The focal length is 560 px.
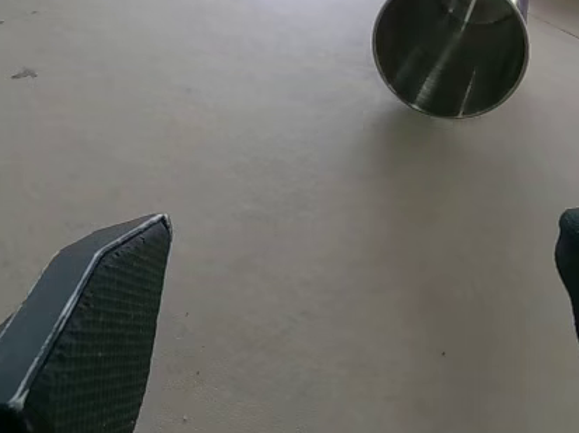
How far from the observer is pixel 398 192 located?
0.20 m

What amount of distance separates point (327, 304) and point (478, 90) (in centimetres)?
12.2

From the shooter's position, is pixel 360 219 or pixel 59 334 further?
pixel 360 219

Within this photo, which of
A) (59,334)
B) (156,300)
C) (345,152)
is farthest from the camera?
(345,152)

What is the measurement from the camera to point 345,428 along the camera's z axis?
148mm

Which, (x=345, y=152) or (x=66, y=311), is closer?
(x=66, y=311)

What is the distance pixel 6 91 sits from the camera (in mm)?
205

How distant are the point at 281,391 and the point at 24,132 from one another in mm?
125

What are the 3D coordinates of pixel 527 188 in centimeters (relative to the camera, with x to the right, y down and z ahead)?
(9.4, -1.1, 21.4)

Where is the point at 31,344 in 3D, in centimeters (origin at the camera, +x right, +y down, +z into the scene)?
(-2.8, 1.4, 6.2)

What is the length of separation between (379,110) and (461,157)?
0.130 ft

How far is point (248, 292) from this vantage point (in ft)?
0.55

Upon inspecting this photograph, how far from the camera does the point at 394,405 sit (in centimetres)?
15.3

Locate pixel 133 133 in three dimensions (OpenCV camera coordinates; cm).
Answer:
(-5.6, -3.0, 20.2)

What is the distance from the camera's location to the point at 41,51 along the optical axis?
0.22 m

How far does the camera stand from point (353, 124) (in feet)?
0.74

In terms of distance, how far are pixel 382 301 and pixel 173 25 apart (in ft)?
0.51

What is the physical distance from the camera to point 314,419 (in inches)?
5.83

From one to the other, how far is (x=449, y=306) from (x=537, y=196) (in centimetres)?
6.9

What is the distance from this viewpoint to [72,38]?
9.03 inches

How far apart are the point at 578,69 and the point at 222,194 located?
0.20 m

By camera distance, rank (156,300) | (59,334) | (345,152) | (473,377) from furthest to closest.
(345,152) > (473,377) > (156,300) > (59,334)

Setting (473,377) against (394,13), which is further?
(394,13)
